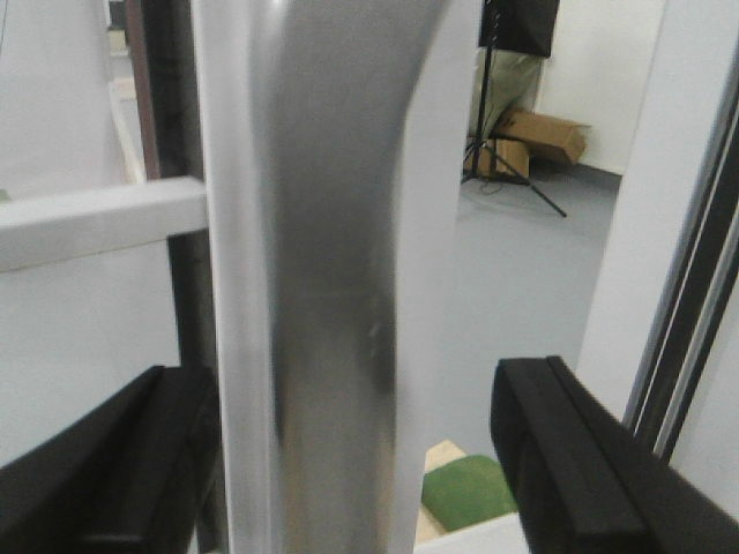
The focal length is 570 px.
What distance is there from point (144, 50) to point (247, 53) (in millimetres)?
47

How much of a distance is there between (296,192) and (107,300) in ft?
0.30

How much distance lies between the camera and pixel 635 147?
36.1 cm

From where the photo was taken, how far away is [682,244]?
0.36 m

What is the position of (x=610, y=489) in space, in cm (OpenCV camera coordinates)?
(3.2, 3.1, 7.4)

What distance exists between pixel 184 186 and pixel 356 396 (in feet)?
0.22

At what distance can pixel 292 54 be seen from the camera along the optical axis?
102mm

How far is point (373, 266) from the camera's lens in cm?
12.4

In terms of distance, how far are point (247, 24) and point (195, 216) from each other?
54mm

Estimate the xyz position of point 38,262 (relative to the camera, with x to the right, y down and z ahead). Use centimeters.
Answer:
(-7.5, 0.2, 13.3)

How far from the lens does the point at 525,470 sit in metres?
0.09

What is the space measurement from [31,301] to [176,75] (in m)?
0.08

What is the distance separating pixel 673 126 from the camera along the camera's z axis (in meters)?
0.34

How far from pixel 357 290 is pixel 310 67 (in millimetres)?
49

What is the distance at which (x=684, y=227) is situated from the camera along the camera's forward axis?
1.162 feet

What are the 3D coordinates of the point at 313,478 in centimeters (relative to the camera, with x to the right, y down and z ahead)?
(-1.2, 5.7, 14.5)

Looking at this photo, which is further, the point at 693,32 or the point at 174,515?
the point at 693,32

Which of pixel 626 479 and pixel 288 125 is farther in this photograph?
pixel 288 125

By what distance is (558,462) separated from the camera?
81 millimetres

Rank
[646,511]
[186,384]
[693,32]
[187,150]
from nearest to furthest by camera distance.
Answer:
[646,511]
[186,384]
[187,150]
[693,32]

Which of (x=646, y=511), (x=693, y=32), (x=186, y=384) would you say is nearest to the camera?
(x=646, y=511)

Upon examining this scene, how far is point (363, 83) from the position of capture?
0.10m

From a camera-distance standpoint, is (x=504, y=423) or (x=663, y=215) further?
(x=663, y=215)
